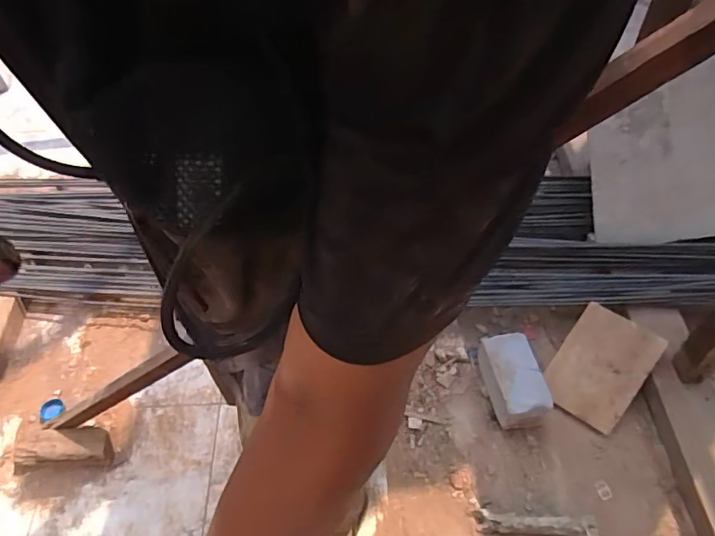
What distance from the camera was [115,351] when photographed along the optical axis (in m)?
1.36

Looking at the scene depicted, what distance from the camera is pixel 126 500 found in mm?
1133

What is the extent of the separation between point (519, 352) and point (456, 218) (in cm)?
106.2

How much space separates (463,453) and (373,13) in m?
1.13

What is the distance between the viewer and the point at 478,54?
0.15 m

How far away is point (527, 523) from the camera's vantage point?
1032 millimetres

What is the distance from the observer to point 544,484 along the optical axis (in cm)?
111.7

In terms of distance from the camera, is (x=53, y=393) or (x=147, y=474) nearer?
(x=147, y=474)

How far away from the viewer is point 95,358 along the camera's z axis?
53.34 inches

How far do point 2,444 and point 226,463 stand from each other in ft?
1.89

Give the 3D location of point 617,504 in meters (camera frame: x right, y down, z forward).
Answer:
(0.521, 0.476, 1.073)

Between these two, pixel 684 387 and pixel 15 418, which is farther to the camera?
pixel 15 418

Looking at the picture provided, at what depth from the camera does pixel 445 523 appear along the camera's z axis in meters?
1.08

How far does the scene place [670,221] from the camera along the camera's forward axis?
1.17m

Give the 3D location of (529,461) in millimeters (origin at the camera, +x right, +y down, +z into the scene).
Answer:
(366, 414, 1129)

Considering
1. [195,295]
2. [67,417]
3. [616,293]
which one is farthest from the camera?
[616,293]

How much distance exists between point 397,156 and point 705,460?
1.18m

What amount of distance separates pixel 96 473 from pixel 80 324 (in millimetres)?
447

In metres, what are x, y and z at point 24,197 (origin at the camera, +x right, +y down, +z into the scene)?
(-1.066, -0.226, 1.585)

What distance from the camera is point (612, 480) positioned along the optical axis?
1098 mm

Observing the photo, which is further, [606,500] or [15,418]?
[15,418]

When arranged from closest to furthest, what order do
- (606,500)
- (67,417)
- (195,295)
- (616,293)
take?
1. (195,295)
2. (606,500)
3. (67,417)
4. (616,293)

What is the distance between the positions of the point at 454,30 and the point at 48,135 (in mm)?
2206
